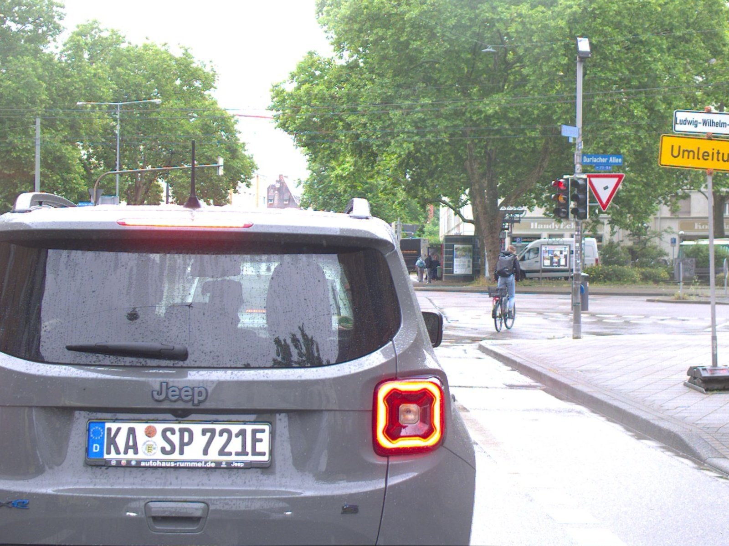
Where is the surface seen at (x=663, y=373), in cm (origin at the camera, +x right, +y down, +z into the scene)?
(371, 124, 1936)

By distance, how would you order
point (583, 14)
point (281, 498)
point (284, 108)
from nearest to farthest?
point (281, 498)
point (583, 14)
point (284, 108)

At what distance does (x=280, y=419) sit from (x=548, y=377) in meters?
16.2

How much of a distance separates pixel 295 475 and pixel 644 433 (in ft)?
34.6

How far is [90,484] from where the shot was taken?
4.38 m

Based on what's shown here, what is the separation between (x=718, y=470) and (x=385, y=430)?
799 centimetres

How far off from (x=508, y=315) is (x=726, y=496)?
2284cm

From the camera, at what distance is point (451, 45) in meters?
72.1

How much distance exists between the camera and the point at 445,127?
7118 cm

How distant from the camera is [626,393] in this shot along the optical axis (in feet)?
55.1

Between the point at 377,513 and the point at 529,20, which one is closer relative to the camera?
the point at 377,513

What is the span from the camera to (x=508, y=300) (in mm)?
32744

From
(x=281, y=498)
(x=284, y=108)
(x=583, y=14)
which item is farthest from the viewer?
(x=284, y=108)

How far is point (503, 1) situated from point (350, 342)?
2697 inches

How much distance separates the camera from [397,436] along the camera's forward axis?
4539 mm

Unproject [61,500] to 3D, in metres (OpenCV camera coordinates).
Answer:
(-0.84, 0.63, 4.32)

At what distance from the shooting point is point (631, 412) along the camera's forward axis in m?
15.2

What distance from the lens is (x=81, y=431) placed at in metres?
4.43

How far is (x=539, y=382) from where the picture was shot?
1986cm

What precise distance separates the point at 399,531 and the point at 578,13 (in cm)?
6651

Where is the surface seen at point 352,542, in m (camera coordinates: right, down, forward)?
(-0.03, 0.74, 4.34)

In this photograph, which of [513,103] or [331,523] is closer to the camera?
[331,523]

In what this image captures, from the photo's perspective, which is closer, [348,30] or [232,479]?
[232,479]
